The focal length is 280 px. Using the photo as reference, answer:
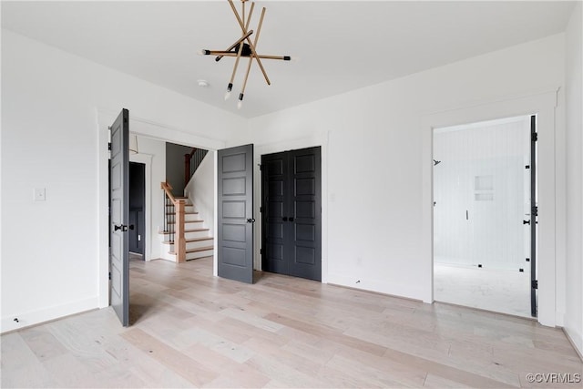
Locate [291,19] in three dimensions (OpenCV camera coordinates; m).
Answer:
(0.00, -1.55, 2.44)

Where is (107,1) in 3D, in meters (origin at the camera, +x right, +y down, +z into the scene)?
(-1.48, -1.55, 2.21)

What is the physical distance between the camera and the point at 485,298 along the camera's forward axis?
3.51 meters

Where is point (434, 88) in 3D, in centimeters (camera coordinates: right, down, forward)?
(171, -127, 330)

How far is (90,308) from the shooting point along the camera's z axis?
3.07m

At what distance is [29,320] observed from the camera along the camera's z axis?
2660 millimetres

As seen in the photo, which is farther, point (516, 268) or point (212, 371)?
point (516, 268)

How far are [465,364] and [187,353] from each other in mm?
2107

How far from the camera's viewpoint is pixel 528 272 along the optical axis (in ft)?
15.6

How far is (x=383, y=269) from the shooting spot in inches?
143

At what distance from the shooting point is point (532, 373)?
1931 millimetres

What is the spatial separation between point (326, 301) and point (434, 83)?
294 centimetres

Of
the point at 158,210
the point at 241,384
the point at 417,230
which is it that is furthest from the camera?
the point at 158,210

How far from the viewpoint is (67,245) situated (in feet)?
9.62

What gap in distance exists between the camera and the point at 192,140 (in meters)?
4.17

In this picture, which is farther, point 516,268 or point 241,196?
point 516,268

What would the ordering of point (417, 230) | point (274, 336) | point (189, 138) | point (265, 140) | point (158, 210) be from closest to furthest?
1. point (274, 336)
2. point (417, 230)
3. point (189, 138)
4. point (265, 140)
5. point (158, 210)

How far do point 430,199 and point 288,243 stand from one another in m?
2.26

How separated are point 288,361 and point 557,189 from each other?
2895 millimetres

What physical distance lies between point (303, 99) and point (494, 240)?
446 centimetres

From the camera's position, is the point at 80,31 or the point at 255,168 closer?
the point at 80,31

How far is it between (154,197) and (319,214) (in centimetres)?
389

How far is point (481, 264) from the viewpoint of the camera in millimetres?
5332
